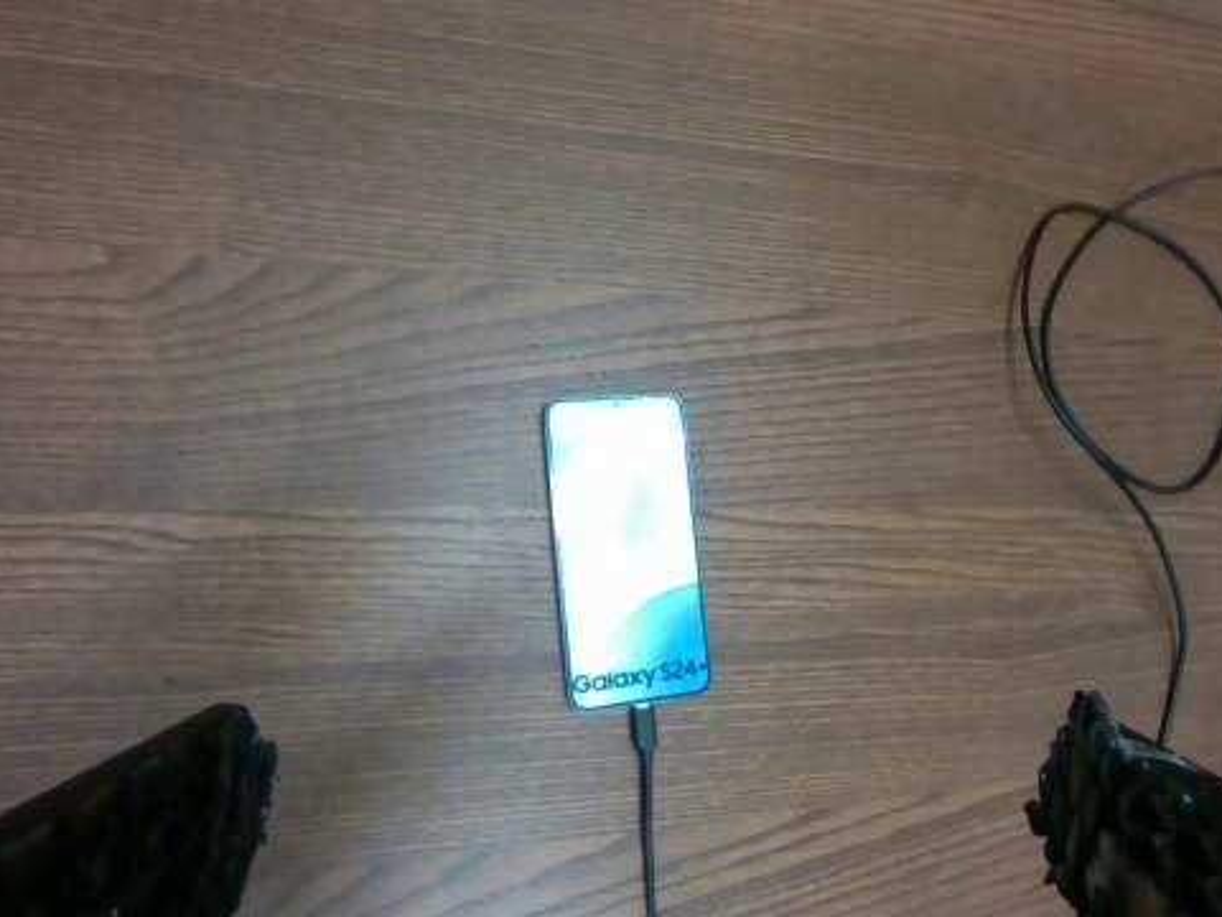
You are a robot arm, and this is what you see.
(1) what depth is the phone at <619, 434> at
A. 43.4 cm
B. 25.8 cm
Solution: A.
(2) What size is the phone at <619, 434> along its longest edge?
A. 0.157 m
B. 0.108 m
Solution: A.
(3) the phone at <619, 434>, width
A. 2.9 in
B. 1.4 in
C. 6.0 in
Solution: A.
